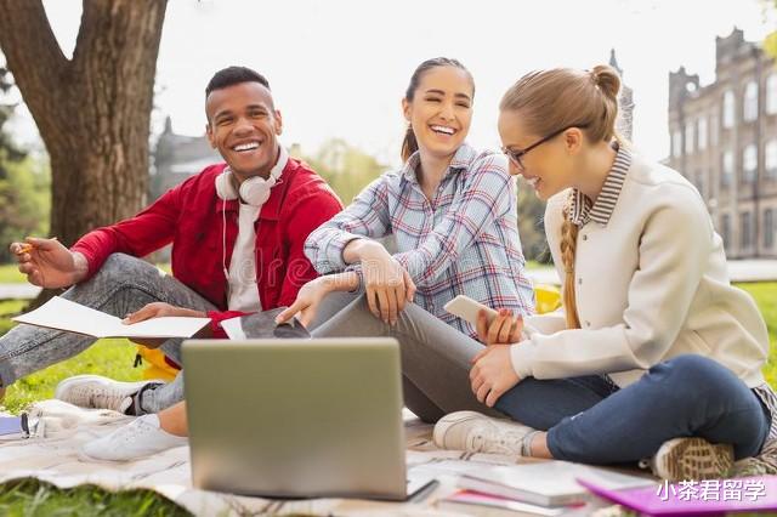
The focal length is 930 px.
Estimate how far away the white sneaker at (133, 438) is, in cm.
256.1
